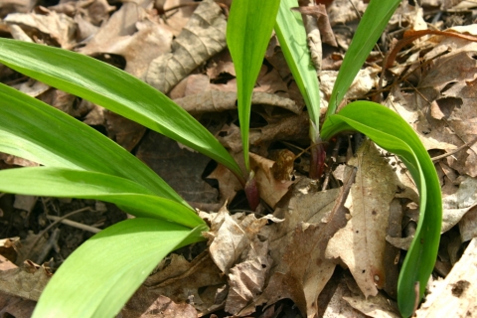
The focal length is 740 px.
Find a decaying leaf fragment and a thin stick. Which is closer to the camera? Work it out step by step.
Decaying leaf fragment: pixel (366, 221), depth ≈ 36.7 cm
Thin stick: pixel (74, 224), depth ≈ 42.9 cm
Comparison: 36.7 < 42.9
Closer: decaying leaf fragment
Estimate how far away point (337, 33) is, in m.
0.476
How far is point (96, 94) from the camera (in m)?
0.359
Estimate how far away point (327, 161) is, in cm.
41.3
